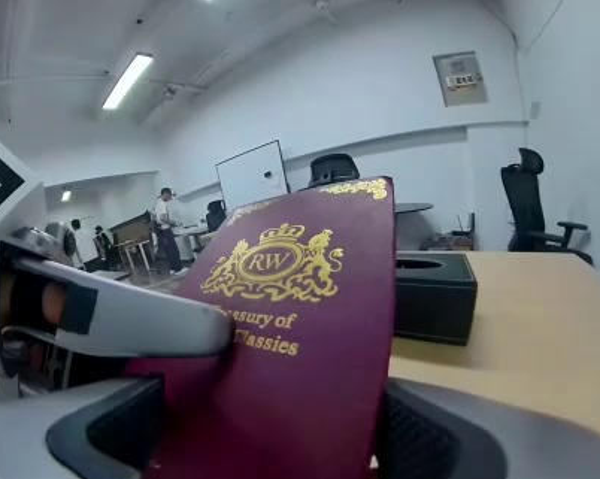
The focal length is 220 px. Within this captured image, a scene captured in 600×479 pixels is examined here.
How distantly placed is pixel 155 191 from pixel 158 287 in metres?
2.392

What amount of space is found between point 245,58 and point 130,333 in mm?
3755

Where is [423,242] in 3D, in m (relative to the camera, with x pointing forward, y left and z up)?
(2.462, -1.401, -0.011)

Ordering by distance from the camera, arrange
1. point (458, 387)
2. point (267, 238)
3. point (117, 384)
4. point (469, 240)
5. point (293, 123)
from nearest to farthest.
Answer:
point (117, 384)
point (267, 238)
point (458, 387)
point (469, 240)
point (293, 123)

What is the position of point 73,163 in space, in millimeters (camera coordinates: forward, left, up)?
(2468, 3484, 1353)

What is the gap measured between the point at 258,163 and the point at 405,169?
177.0cm

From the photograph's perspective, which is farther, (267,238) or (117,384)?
(267,238)

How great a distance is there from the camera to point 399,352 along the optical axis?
0.908ft

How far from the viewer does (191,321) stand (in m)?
0.090

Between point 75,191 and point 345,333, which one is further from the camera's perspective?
point 75,191

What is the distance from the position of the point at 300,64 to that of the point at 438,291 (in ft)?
10.200

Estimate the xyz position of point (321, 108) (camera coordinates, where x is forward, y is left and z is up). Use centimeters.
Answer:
(252.1, -28.1, 154.5)

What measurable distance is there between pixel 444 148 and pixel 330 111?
128.7 centimetres

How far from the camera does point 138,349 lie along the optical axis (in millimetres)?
71

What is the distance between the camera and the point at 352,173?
1.395 metres

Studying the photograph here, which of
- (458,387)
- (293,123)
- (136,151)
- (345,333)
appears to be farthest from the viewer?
(136,151)

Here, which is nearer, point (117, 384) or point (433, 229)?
point (117, 384)

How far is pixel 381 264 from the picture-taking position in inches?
4.44

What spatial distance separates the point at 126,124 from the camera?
10.656 ft

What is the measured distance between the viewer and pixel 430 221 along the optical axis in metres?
2.382

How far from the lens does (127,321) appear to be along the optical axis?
0.072 metres

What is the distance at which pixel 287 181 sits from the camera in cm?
284.9

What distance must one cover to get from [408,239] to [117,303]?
2.800 meters
